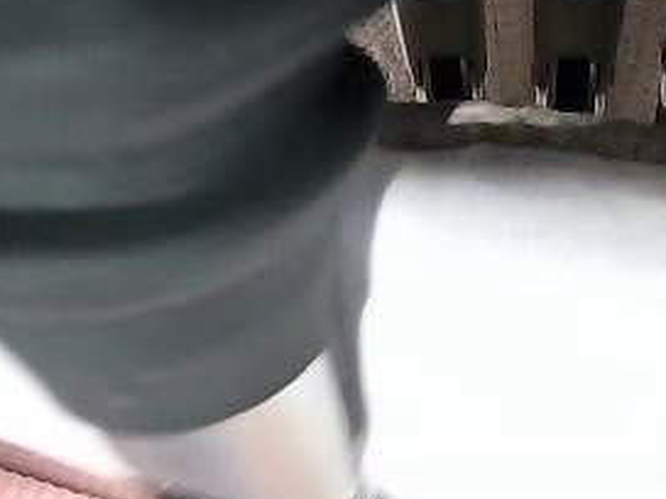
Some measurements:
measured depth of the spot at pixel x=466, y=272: 8.2 cm.
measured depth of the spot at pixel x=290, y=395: 8.8 cm.
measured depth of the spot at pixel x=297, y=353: 8.4 cm.
